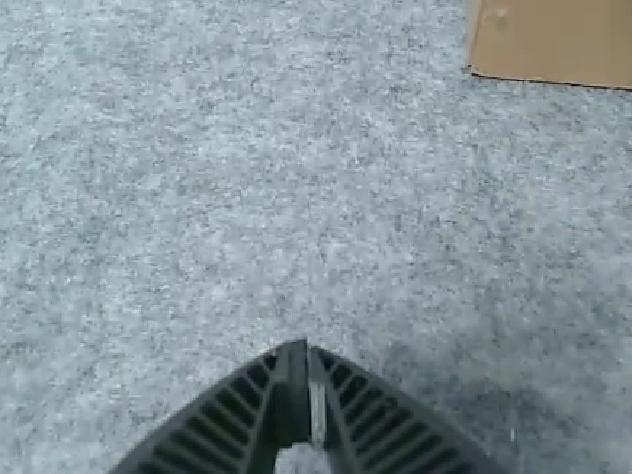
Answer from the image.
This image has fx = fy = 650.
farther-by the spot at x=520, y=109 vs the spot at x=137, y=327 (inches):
1.8
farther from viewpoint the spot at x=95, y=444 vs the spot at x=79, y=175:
spot at x=79, y=175
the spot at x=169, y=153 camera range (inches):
9.3
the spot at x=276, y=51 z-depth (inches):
10.4
